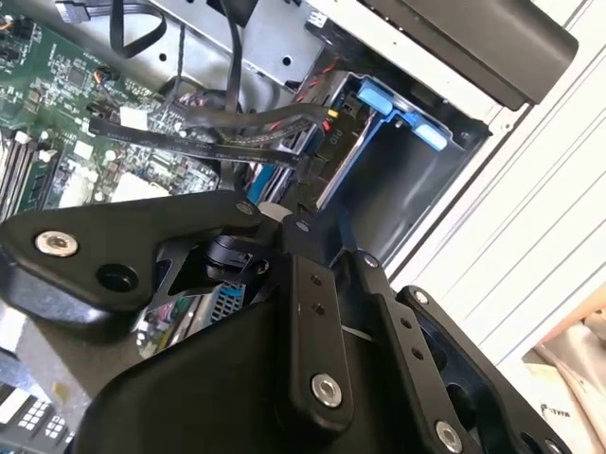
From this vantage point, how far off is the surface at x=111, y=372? Roughly 6.3 cm.
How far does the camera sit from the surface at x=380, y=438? Roughly 6.8 cm.
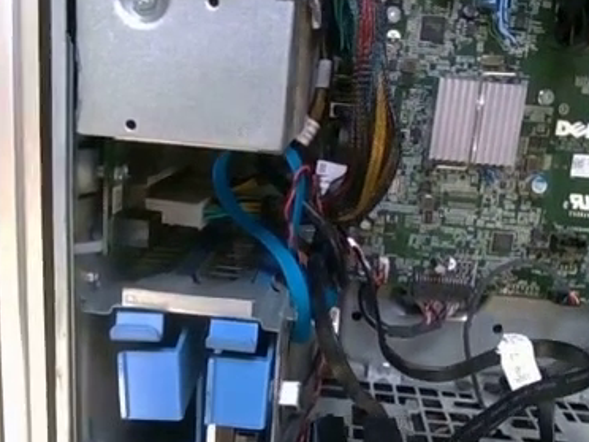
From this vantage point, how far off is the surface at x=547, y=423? Roughly 28.0 cm.
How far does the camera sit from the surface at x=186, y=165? Roughly 27.4 cm.
